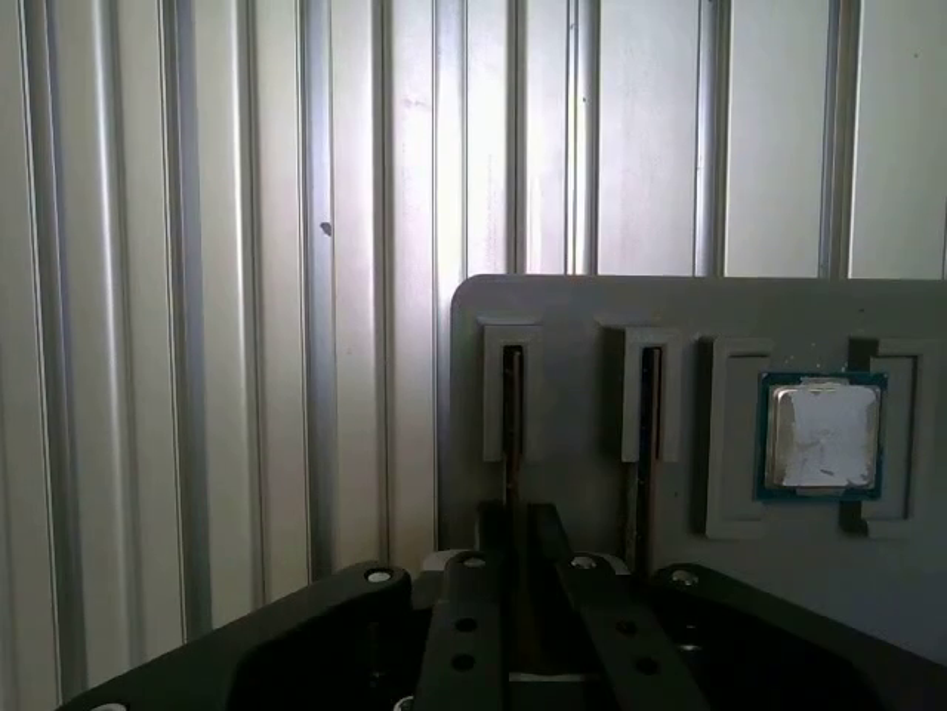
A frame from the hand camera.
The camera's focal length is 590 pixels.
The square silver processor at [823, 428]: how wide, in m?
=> 0.032 metres
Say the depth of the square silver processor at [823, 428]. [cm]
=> 16.2 centimetres
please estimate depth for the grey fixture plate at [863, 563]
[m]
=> 0.177 metres
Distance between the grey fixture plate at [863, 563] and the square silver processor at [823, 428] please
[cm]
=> 5.0 centimetres
